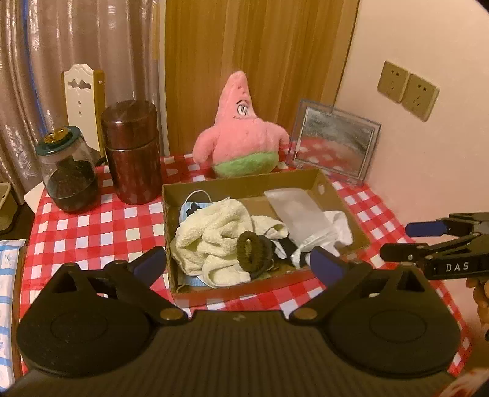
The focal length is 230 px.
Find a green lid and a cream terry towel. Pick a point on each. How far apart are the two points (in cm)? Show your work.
Green lid: pixel (56, 141), depth ≈ 31.6 cm
Cream terry towel: pixel (202, 247), depth ≈ 33.1 cm
Difference across the image ≈ 33.5 cm
Depth difference = 33.1 - 31.6 = 1.5 cm
Total distance = √(difference across the image² + depth difference²) = √(33.5² + 1.5²) = 33.5 cm
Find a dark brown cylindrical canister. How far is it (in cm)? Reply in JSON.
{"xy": [130, 124], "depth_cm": 34.4}
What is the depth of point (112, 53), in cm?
93.7
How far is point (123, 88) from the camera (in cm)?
109.2
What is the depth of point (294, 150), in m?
0.56
